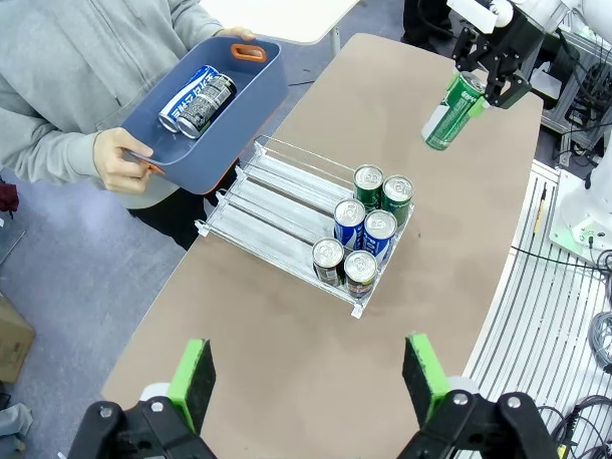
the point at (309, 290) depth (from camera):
67.6 cm
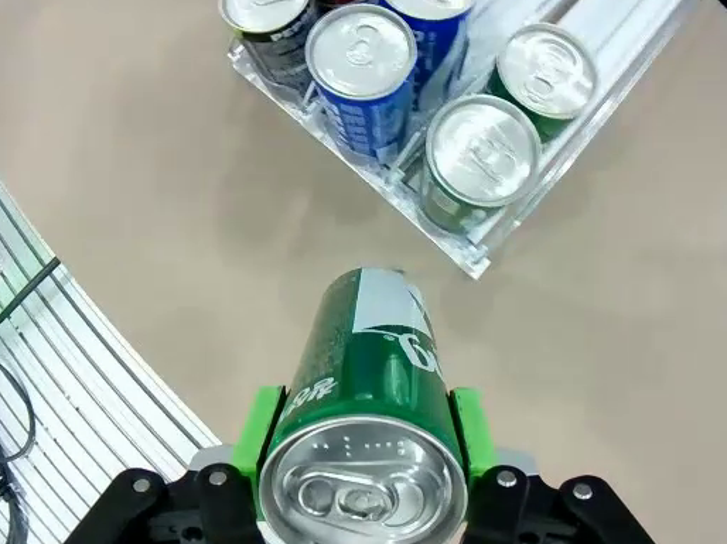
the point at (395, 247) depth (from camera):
36.4 cm
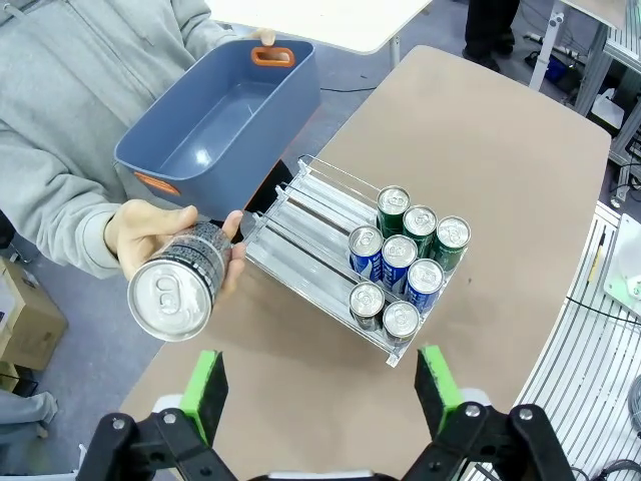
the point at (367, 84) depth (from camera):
205.8 cm
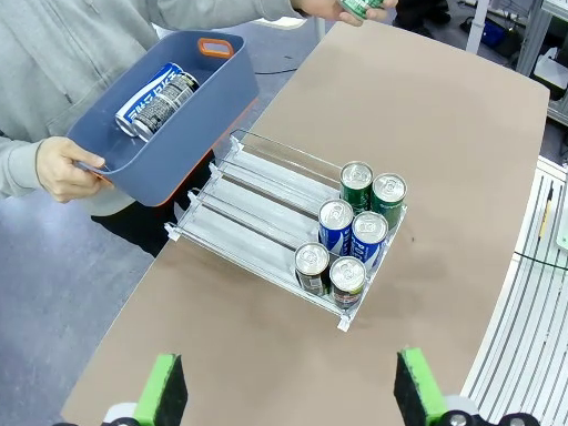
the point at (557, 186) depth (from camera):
85.7 cm
